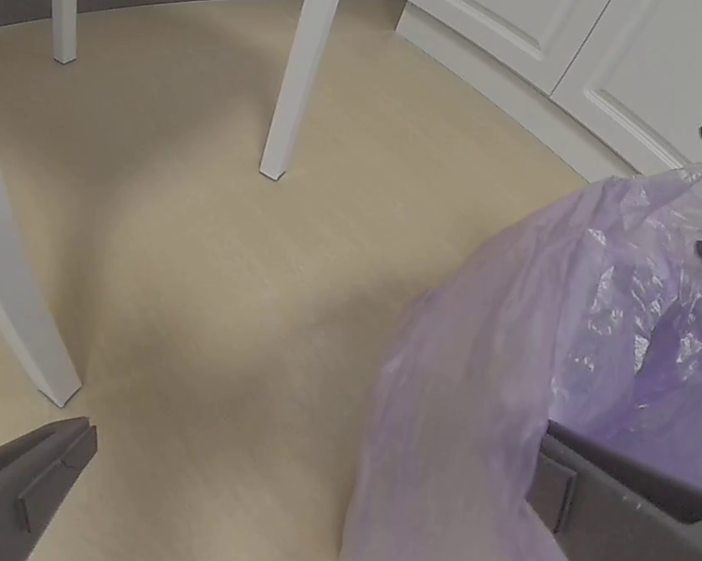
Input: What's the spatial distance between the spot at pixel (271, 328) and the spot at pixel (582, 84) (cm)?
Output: approx 71.1 centimetres
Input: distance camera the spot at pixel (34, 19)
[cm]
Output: I'd say 51.7 centimetres.
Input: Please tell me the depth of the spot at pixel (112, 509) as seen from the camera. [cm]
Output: It's 26.0 centimetres away.
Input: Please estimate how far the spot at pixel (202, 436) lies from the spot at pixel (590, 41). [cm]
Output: Just about 83.5 centimetres.
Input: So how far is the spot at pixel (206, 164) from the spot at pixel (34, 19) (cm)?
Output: 46.2 centimetres or so.
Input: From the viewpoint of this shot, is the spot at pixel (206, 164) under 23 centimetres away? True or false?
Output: False
